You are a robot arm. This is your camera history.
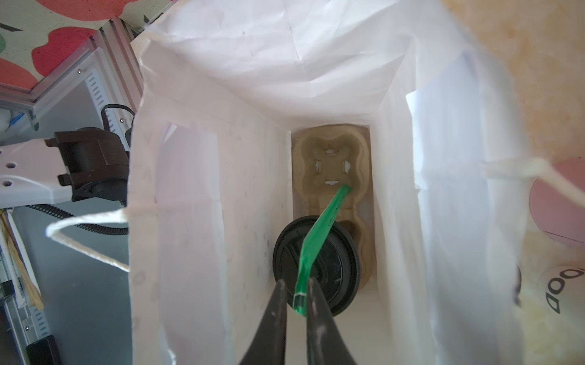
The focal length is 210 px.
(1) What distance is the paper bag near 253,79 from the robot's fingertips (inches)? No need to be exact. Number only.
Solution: 4
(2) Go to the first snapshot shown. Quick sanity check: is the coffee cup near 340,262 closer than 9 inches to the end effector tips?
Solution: Yes.
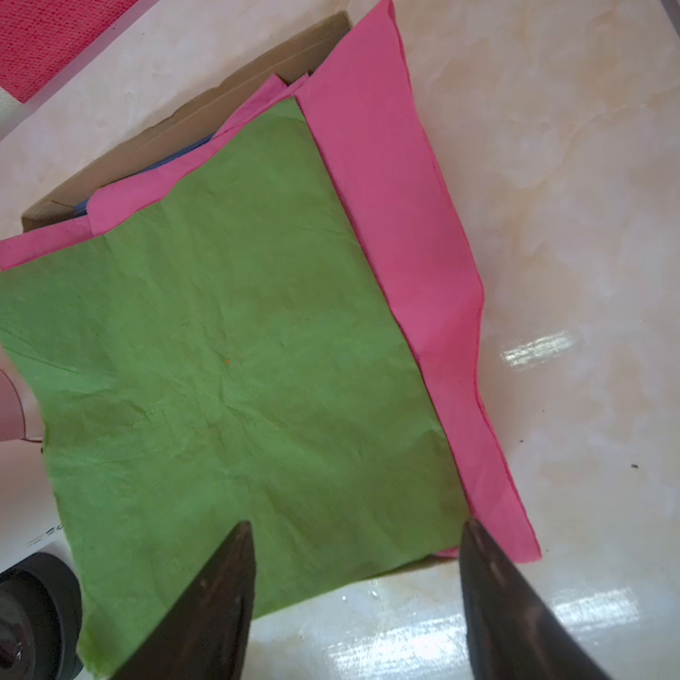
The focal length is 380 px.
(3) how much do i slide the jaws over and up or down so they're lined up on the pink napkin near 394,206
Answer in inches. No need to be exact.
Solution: 1 to the right / 2 up
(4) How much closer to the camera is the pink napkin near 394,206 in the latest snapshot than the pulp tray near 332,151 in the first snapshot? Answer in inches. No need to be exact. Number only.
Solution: 6
